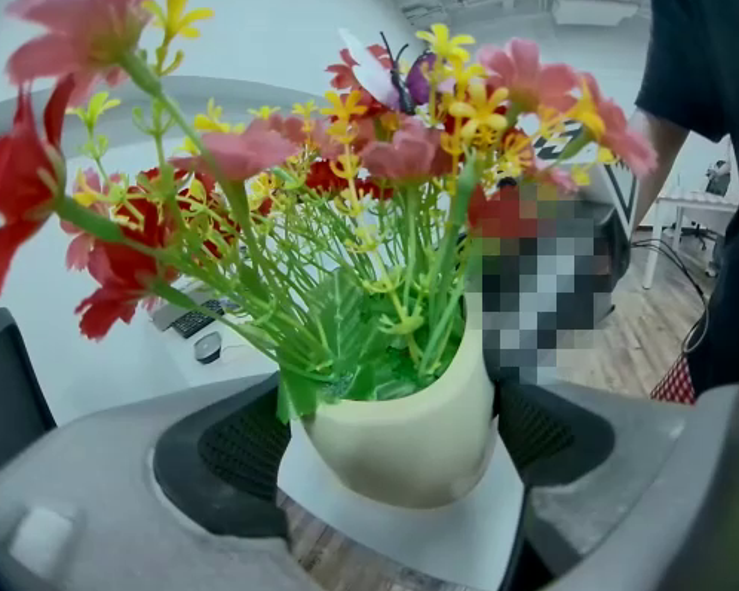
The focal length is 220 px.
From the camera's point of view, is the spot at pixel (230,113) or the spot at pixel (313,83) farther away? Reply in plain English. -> Farther: the spot at pixel (313,83)
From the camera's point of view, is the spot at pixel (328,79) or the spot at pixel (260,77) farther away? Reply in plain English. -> Farther: the spot at pixel (328,79)
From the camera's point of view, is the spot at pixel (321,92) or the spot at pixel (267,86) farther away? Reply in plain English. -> Farther: the spot at pixel (321,92)
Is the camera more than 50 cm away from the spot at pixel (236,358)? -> Nope.
